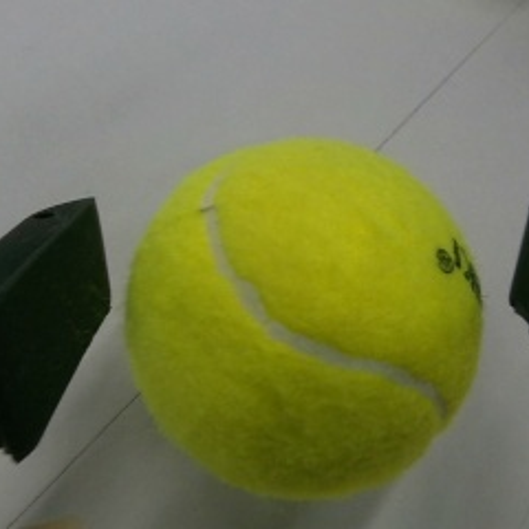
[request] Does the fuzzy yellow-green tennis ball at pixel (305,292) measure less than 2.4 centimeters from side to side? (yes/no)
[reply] no
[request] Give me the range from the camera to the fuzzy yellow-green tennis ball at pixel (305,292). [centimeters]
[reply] 6.3 centimeters
